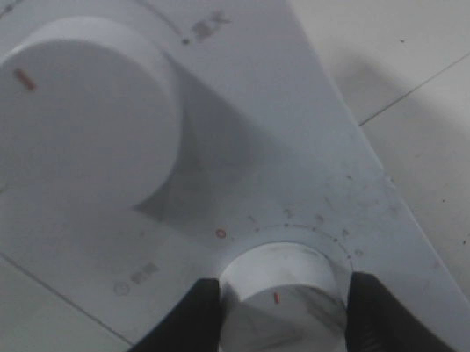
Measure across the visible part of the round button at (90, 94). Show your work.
Actual size ~ 3.7 cm
Edge pixels: (90, 17), (90, 203)
Size in pixels = 203 - 17 = 186 px
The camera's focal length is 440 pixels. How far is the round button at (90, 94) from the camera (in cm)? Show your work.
Distance from the camera = focal length * actual size / size in pixels = 440 * 3.7 / 186 = 8.8 cm
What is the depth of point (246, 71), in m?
0.10
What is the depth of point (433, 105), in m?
0.36
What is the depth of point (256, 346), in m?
0.12
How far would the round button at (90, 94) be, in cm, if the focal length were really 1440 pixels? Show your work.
Distance from the camera = focal length * actual size / size in pixels = 1440 * 3.7 / 186 = 28.6 cm
